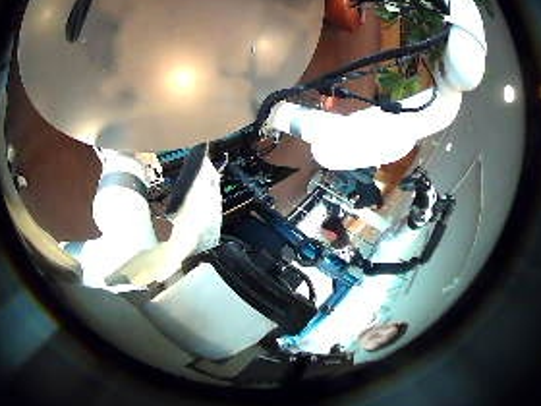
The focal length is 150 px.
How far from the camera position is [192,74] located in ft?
0.526

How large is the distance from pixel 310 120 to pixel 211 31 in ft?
1.006

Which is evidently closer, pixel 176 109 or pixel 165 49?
pixel 165 49

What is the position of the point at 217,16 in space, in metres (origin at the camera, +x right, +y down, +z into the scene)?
(-0.095, -0.297, 0.093)

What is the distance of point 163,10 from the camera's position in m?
0.044

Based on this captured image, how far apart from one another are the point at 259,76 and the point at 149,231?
0.364 meters

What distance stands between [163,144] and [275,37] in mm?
356

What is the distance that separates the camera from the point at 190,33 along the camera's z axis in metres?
0.100

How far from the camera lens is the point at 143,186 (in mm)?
208

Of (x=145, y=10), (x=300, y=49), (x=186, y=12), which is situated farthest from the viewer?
(x=300, y=49)

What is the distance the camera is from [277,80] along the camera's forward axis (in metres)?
0.279

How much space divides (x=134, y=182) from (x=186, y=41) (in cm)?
25.4

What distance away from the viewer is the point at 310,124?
1.067 feet

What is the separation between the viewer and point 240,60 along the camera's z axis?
189 mm

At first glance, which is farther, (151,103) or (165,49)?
(151,103)

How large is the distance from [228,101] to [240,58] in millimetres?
97

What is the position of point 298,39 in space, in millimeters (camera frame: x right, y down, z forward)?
(94, -415, 218)

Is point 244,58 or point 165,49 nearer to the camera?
point 165,49

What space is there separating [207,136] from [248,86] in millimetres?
148

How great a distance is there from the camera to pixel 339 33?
994 mm

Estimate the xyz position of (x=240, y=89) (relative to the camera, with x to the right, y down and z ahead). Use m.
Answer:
(-0.065, -0.231, 0.240)

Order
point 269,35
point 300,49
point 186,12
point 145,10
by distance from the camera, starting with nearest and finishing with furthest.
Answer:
point 145,10
point 186,12
point 269,35
point 300,49

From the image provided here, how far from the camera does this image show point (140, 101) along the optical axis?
0.471ft
